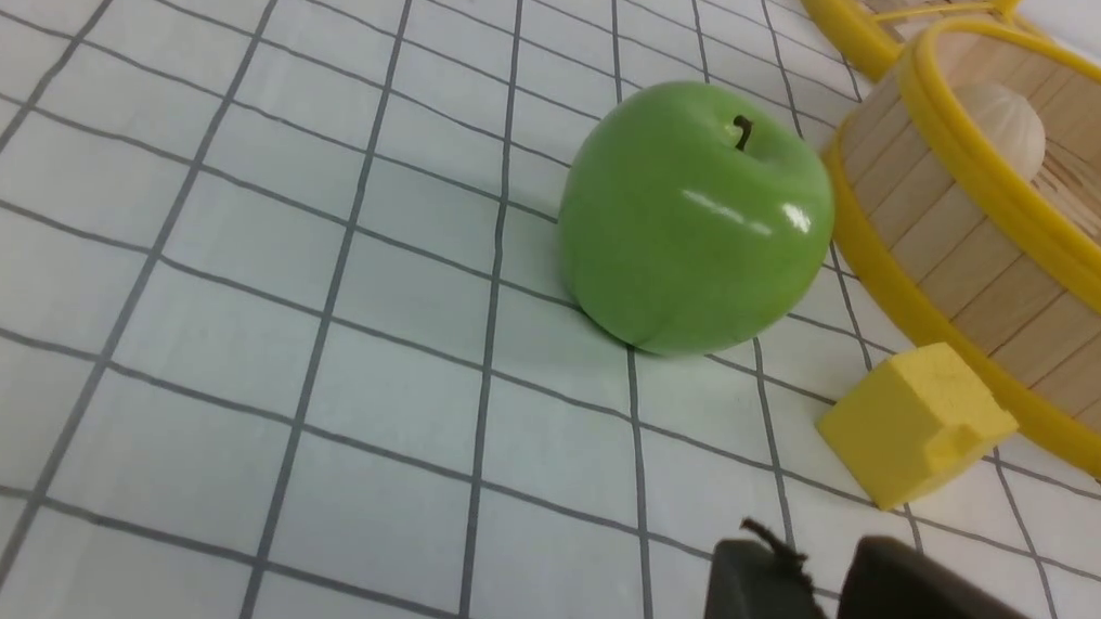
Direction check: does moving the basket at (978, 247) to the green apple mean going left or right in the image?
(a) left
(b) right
a
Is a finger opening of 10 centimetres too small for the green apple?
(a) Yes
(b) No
b
